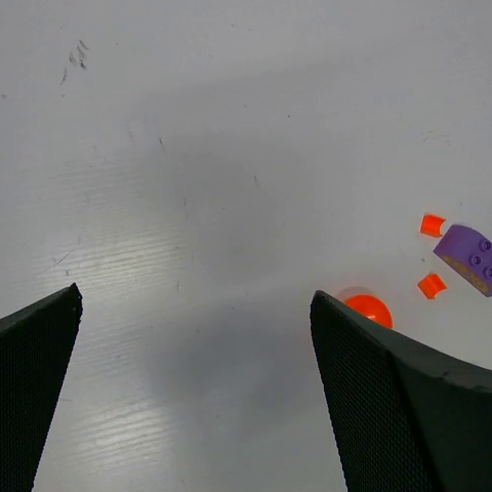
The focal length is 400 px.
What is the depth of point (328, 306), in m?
0.13
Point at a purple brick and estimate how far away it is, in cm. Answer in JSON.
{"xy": [480, 261], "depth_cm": 33.1}
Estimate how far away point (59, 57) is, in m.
0.34
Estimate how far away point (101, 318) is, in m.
0.32
